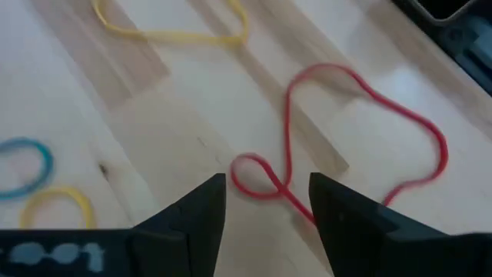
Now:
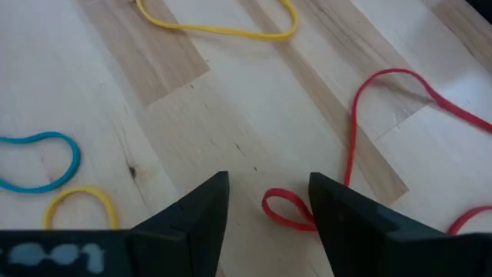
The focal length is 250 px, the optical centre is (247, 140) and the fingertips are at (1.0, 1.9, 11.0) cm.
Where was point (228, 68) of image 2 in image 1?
[187, 70]
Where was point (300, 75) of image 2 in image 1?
[253, 73]
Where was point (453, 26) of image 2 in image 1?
[384, 28]
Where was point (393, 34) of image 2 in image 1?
[334, 33]
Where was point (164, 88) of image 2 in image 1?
[128, 91]
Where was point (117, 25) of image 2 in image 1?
[79, 35]
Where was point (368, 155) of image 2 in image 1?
[311, 137]
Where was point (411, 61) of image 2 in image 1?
[350, 59]
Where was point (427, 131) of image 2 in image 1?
[361, 118]
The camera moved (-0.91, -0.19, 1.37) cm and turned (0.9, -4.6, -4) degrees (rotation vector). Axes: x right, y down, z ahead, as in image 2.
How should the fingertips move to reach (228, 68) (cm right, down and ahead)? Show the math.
Match in image 1: (187, 70)
Lens distortion: small
Corrected for the turn = (187, 70) rotated by (-0.9, 4.6, 4) degrees = (213, 72)
Disparity in x = 213 − 228 = -15 px
Pixels from centre = 213 − 247 = -34 px
Depth = (focal length × move right − pixels from centre × move ahead) / disparity = (250 × (-0.91) − (-34) × 1.37) / (-15) = (-227.5 − (-46.58)) / (-15) = -180.92 / (-15) = 12.1 cm
Right of the camera = (x − centre x) × depth / focal length = (228 − 247) × 12.1 / 250 = -0.9 cm
Down from the camera = (y − centre y) × depth / focal length = (68 − 140) × 12.1 / 250 = -3.5 cm
Offset = (right, down, depth) − fingertips = (-0.9, -3.5, 12.1) − (1.0, 1.9, 11.0) = (-1.9, -5.4, 1.1) cm
If I closed now, would that point be between the fingertips? no
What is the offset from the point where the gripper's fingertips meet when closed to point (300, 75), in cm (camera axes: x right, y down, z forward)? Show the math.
Match in image 1: (253, 73)
Lens distortion: small
Corrected for the turn = (253, 73) rotated by (-0.9, 4.6, 4) degrees = (278, 78)
Disparity in x = 278 − 300 = -22 px
Pixels from centre = 278 − 247 = 31 px
Depth = (focal length × move right − pixels from centre × move ahead) / disparity = (250 × (-0.91) − 31 × 1.37) / (-22) = (-227.5 − 42.47) / (-22) = -269.97 / (-22) = 12.3 cm
Right of the camera = (x − centre x) × depth / focal length = (300 − 247) × 12.3 / 250 = 2.6 cm
Down from the camera = (y − centre y) × depth / focal length = (75 − 140) × 12.3 / 250 = -3.2 cm
Offset = (right, down, depth) − fingertips = (2.6, -3.2, 12.3) − (1.0, 1.9, 11.0) = (1.6, -5.1, 1.3) cm
If I closed now, would that point be between the fingertips? no
